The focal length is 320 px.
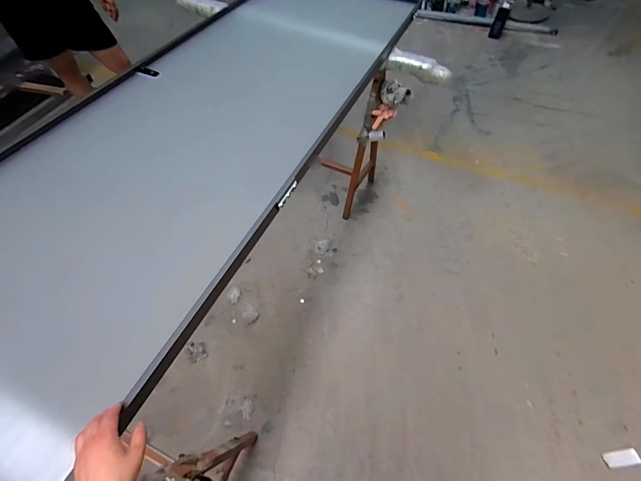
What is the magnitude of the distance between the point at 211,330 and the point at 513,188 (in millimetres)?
1793

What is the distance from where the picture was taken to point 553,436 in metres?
1.275

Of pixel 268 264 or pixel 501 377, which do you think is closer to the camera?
pixel 501 377

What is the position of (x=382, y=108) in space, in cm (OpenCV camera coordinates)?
(27.0, -57.0, 140.1)

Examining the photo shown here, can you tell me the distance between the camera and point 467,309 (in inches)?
59.88

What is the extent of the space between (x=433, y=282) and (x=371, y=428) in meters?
0.731

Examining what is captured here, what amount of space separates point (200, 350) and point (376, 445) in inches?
32.14

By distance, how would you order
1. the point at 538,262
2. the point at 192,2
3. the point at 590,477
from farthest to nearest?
the point at 538,262
the point at 192,2
the point at 590,477

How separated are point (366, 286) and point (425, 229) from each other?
19.32 inches

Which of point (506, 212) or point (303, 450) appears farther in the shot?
point (506, 212)

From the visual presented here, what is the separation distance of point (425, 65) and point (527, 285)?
46.77 inches

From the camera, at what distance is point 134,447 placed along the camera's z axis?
42.3 centimetres

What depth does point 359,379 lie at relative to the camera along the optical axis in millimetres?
1351

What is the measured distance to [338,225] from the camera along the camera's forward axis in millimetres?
1822

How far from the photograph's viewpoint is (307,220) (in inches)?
72.19

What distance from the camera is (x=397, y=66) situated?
1209 millimetres

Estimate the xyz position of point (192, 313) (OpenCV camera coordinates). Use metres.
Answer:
(-0.234, 0.134, 0.593)

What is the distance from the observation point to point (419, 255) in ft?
5.589

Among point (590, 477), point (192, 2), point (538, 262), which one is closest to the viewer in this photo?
point (590, 477)

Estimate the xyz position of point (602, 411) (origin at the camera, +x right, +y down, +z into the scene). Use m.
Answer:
(1.165, 0.704, 1.337)

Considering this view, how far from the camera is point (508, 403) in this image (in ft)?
4.344

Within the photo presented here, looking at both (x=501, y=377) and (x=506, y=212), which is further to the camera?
(x=506, y=212)

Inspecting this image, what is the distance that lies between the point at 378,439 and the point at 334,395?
228mm
